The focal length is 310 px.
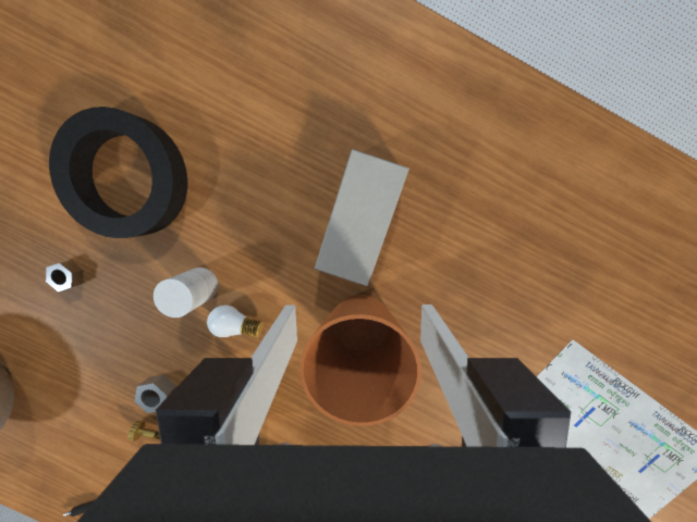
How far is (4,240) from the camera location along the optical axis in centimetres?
31.7

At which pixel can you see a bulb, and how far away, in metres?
[232, 323], 0.293 metres

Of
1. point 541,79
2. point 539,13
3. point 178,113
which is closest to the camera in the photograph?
point 541,79

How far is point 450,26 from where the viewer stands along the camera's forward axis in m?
0.260

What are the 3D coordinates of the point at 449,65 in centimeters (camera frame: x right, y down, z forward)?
(8.6, -16.8, 26.6)

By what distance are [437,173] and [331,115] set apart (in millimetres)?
109

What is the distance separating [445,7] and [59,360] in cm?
111.1

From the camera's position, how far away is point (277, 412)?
13.32 inches

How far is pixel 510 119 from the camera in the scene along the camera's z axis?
27.1 cm

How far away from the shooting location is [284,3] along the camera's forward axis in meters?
0.263

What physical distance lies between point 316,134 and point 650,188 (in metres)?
0.303

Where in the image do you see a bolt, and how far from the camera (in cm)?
(142, 431), 33.8 cm

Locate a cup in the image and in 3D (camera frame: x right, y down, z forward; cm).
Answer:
(361, 364), at (1.2, 9.9, 29.6)

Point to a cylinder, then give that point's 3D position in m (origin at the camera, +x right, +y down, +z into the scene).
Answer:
(185, 291), at (-0.140, 0.027, 0.266)

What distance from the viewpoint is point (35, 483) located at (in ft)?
1.227

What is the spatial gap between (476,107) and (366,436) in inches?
13.65

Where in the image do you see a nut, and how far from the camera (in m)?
(149,396), 0.336 m

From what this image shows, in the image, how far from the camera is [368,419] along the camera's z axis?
23.5 cm

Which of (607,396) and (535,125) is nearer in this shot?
(535,125)

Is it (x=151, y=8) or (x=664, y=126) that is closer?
(x=151, y=8)

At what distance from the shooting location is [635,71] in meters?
0.847

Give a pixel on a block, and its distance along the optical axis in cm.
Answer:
(361, 216), 25.5 cm

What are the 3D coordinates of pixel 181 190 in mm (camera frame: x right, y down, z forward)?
(-155, -65, 288)
